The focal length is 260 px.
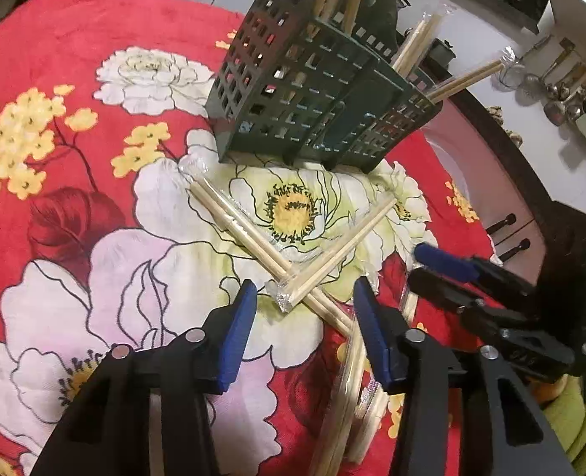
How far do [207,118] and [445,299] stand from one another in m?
0.206

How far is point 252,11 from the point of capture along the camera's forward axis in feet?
0.401

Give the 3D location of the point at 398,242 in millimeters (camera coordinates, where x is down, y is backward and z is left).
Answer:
(5, -226, -97)

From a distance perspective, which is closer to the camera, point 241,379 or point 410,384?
point 410,384

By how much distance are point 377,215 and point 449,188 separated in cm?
26.0

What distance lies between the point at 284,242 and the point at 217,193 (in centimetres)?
4.8

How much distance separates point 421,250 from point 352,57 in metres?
0.152

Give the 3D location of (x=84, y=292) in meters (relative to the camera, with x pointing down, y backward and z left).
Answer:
(0.024, -0.081, 0.087)

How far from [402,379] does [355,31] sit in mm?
245

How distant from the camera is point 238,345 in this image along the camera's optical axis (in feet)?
0.282

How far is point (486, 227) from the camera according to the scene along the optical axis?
1.372 feet

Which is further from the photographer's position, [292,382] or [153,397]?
[292,382]

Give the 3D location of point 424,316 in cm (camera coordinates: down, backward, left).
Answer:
(6.8, -19.3, -11.0)

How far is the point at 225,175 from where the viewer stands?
0.152m

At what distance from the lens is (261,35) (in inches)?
4.70

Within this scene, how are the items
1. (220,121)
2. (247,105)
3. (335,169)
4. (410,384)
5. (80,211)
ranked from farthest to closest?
(335,169) > (220,121) > (247,105) > (80,211) > (410,384)

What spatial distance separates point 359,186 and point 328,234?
0.080 meters

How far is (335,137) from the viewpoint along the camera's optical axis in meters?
0.202

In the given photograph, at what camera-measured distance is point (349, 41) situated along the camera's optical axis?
0.111 meters

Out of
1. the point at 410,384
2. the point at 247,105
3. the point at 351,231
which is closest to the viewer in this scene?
the point at 410,384

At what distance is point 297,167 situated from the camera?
19.6cm

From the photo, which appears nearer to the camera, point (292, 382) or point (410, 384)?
point (410, 384)

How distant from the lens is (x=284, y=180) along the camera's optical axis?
0.565 ft
